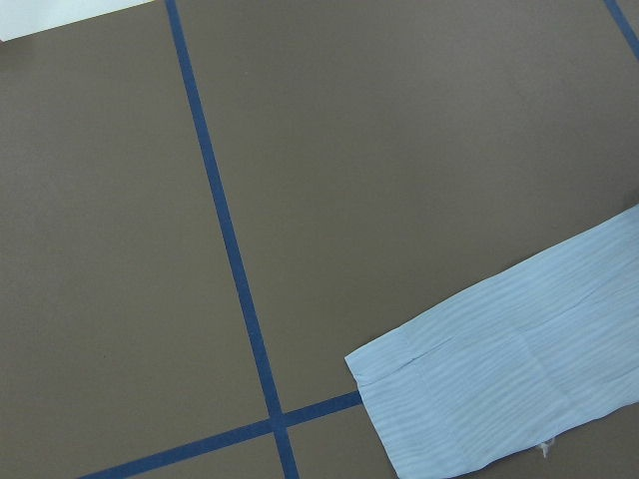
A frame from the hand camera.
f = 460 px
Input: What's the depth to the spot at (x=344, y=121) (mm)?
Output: Its depth is about 405mm.
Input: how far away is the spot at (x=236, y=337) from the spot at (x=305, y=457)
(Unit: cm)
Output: Straight line: 10cm.
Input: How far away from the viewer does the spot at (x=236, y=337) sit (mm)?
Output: 359mm or so.
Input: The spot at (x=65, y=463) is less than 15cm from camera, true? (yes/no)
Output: No
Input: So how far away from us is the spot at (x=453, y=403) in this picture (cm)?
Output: Around 34cm.
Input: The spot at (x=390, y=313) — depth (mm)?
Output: That's 362mm.
